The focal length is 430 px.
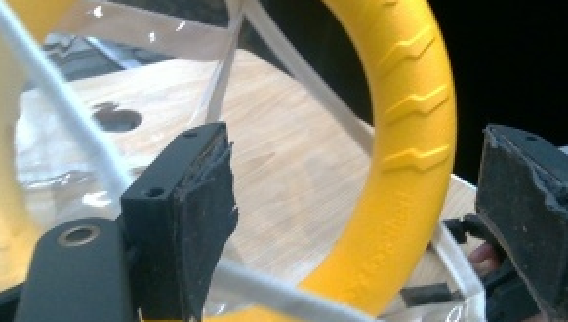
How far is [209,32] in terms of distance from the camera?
0.290 metres

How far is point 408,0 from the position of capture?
155 mm

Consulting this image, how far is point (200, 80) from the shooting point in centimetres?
54.8

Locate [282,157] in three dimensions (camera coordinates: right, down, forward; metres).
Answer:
(-0.001, -0.004, 0.460)

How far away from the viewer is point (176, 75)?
0.548m

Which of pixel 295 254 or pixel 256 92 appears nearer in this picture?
pixel 295 254

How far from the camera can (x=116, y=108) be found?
471 millimetres

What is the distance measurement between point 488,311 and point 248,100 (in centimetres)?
36.8

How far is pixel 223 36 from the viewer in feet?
0.955

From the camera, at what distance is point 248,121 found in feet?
1.636

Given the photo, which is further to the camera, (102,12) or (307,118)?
(307,118)

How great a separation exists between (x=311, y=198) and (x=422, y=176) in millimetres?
260

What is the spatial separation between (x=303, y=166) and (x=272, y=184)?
0.159 ft

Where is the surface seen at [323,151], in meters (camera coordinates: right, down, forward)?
(0.046, -0.011, 0.484)

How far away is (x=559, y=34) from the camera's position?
0.874 meters

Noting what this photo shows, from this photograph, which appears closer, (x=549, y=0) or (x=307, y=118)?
(x=307, y=118)

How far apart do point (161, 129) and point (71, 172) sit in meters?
0.105
